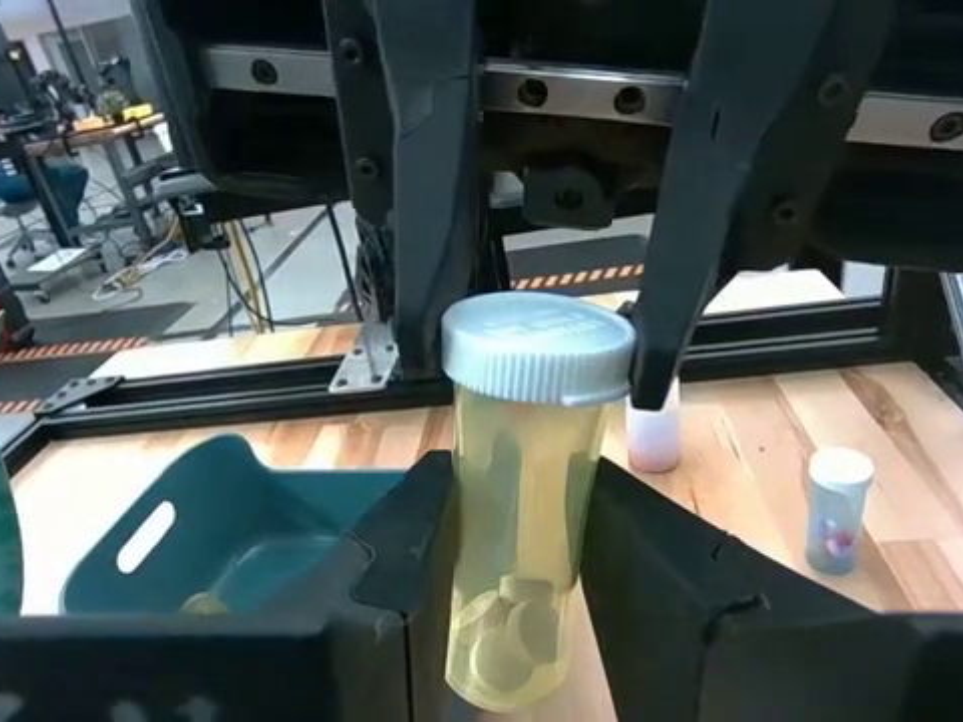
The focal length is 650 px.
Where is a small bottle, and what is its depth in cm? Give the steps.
Location: (655, 434)
Edge pixels: (626, 427), (678, 425)
Apparent span = √((678 - 626)² + (427 - 425)²) = 52 px
Real span ≈ 3.1 cm
Depth = focal length · real span / apparent span = 650 · 3.1 / 52 = 38.8 cm
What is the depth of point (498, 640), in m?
0.096
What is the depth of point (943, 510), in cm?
34.0
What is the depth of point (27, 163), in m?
3.478
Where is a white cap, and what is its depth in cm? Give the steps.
Location: (538, 347)
Edge pixels: (444, 339), (630, 357)
Apparent span = √((630 - 444)² + (357 - 339)²) = 187 px
Real span ≈ 2.4 cm
Depth = focal length · real span / apparent span = 650 · 2.4 / 187 = 8.3 cm
